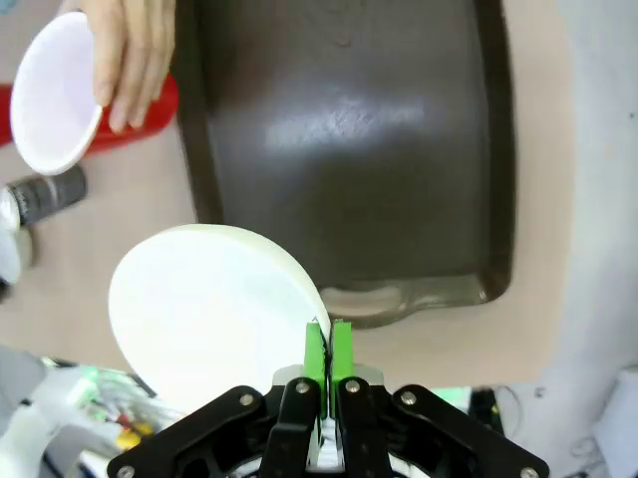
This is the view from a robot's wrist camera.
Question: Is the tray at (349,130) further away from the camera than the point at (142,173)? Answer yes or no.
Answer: no

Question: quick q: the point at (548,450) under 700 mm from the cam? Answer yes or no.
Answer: no

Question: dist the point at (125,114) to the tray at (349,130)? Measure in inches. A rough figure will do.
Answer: 7 in

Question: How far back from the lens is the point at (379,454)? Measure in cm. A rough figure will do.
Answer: 7 cm

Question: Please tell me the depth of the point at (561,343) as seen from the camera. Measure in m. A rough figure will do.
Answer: 1.31 m

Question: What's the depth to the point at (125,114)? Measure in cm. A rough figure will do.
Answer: 21 cm

